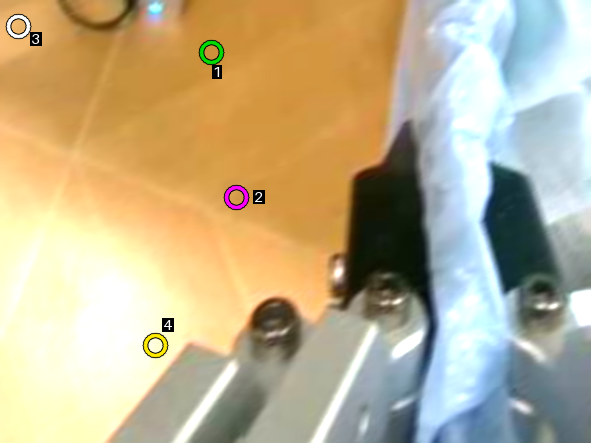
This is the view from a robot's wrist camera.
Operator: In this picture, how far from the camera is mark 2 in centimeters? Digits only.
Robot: 89.9
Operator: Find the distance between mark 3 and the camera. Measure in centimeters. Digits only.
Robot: 90.1
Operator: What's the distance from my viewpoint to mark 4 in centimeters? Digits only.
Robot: 84.1
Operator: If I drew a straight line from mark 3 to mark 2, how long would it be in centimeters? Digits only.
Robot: 37.5
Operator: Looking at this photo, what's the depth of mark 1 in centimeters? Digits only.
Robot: 93.8
